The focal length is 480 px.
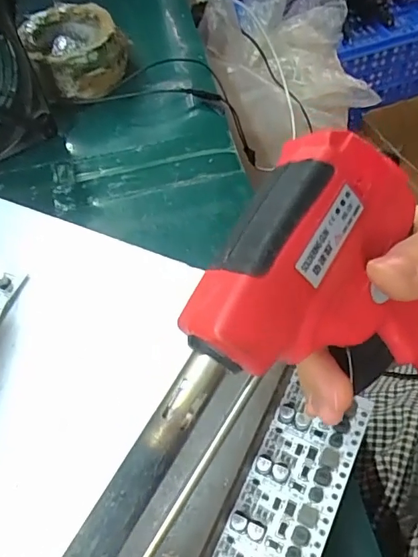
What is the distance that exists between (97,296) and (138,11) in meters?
0.37

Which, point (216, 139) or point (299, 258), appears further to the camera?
point (216, 139)

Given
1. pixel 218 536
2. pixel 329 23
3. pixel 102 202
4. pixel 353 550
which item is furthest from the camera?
pixel 329 23

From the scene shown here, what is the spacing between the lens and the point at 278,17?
0.74m

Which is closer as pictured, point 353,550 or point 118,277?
point 353,550

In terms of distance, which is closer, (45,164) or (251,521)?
(251,521)

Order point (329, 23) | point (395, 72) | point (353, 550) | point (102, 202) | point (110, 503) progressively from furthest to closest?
point (395, 72), point (329, 23), point (102, 202), point (353, 550), point (110, 503)

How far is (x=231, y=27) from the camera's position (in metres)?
0.66

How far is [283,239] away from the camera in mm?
142

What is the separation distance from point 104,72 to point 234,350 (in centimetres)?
32.3

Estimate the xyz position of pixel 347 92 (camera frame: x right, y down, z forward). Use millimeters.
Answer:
(205, -276, 716)

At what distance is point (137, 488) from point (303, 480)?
0.288 feet

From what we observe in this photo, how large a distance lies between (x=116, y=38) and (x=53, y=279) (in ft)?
0.75

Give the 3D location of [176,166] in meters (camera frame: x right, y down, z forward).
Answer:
(-0.023, -0.081, 0.353)

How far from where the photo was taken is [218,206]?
32.9 cm

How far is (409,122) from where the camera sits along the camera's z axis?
3.498 ft

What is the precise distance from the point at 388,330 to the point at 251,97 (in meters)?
0.53

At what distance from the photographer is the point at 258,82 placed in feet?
2.06

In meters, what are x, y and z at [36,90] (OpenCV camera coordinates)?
(-0.122, -0.133, 0.351)

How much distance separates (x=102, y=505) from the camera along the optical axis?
13.4 cm

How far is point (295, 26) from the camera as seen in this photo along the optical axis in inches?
28.89

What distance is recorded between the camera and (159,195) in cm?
33.8

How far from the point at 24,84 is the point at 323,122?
1.814ft
